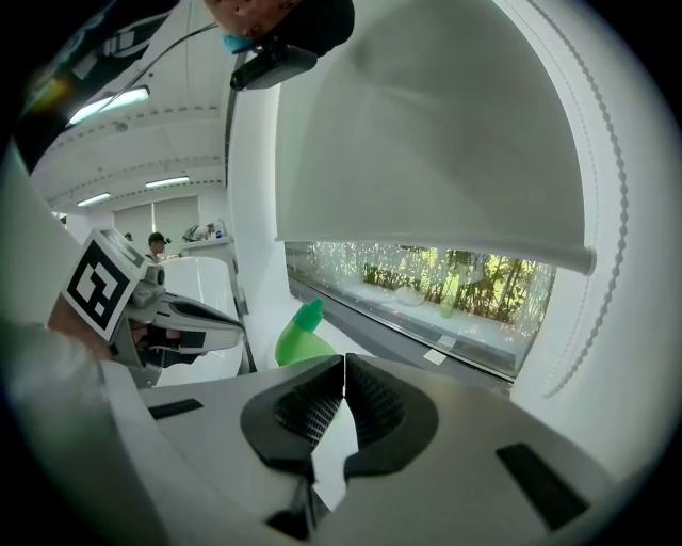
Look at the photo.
depth of point [325, 214]
I need it in centimetres. Leave out the unit. -> 32.8
From the camera, how far is point [438, 144] in centimetres? Leave out the unit. -> 13.3
depth check: point [323, 213] vs point [340, 162], which is farther -> point [323, 213]
How far does point [294, 202] lie from the point of view of this shot in centimetres? Leave out the unit. -> 44.9
Depth of point [428, 323] from the viewer in centimetres? Leave out the unit. -> 41.9
Can you measure point [323, 213] to point [357, 357] in centimetres? Leave out the unit. -> 30.5
